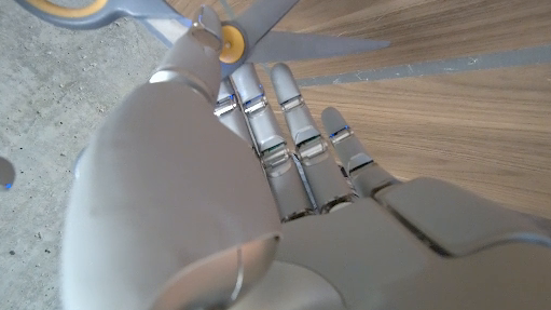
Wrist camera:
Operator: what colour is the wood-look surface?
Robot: Brown
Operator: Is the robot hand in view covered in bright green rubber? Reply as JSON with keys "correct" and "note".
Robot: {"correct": false, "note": "The hand is smooth and silvery grey, not bright green rubber."}
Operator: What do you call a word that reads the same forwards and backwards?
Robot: A word that reads the same in both directions is called a palindrome.
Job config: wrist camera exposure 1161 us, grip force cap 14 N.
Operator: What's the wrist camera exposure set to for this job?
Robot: 1161 us
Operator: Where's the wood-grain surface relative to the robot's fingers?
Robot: The wood-grain surface is behind the fingers, with the hand held in front of it.
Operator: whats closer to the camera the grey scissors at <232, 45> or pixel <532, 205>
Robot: grey scissors at <232, 45>
